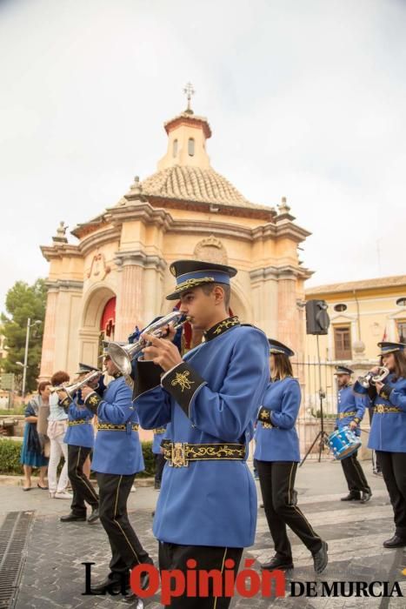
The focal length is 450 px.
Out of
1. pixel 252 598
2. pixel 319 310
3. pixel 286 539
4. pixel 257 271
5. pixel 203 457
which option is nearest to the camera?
pixel 203 457

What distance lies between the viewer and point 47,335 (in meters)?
18.2

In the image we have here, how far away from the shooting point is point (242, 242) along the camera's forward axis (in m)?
16.6

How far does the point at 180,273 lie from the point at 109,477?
9.54ft

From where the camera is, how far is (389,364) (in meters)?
6.31

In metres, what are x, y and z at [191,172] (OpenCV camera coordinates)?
(-0.49, -5.76, 19.88)

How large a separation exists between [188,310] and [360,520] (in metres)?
5.78

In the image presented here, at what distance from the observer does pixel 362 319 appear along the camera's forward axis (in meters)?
41.2

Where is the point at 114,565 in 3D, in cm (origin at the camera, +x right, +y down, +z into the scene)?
(-84, 249, 433)

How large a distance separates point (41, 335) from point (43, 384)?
37.4 meters

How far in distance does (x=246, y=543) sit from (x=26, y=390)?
43.2m

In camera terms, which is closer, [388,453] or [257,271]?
[388,453]

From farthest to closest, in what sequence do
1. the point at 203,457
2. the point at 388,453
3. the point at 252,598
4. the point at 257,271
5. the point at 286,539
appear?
the point at 257,271 > the point at 388,453 > the point at 286,539 > the point at 252,598 > the point at 203,457

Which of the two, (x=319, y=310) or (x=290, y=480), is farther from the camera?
(x=319, y=310)

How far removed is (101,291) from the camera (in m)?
17.1

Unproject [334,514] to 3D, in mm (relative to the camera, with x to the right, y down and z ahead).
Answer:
(2088, 3339, 7230)

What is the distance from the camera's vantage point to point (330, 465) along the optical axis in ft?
42.0

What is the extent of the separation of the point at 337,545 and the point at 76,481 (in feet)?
12.6

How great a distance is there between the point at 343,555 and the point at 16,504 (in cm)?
584

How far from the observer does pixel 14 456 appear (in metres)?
10.6

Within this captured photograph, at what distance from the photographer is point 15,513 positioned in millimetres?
7387

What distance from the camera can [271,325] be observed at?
15.9m

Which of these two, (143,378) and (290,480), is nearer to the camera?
(143,378)
